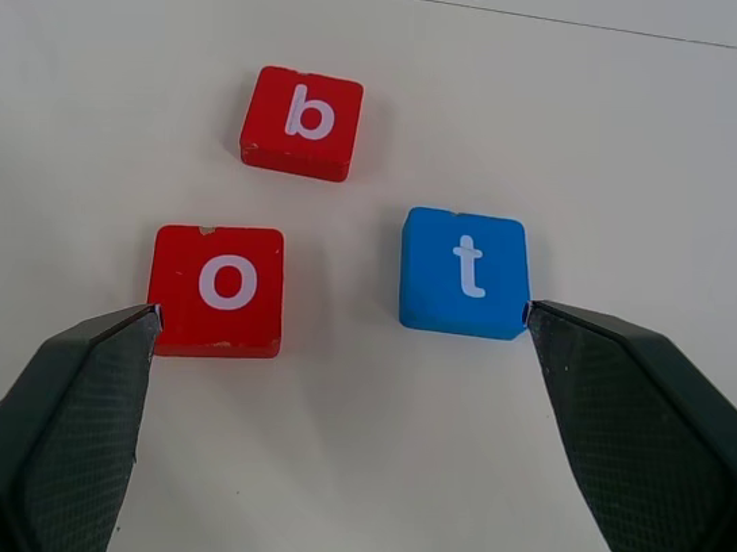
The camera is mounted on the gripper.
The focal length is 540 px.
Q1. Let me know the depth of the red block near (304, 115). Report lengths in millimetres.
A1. From the lens, the red block near (304, 115) is about 160 mm away.

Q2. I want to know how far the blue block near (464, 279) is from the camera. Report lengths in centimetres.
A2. From where the picture was taken, the blue block near (464, 279) is about 14.0 cm away.

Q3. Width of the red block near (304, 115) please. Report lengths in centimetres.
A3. The red block near (304, 115) has a width of 3.3 cm.

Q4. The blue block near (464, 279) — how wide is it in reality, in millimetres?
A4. The physical width of the blue block near (464, 279) comes out to 33 mm.

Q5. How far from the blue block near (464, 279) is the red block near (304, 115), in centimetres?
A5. The blue block near (464, 279) lies at a distance from the red block near (304, 115) of about 6.8 cm.

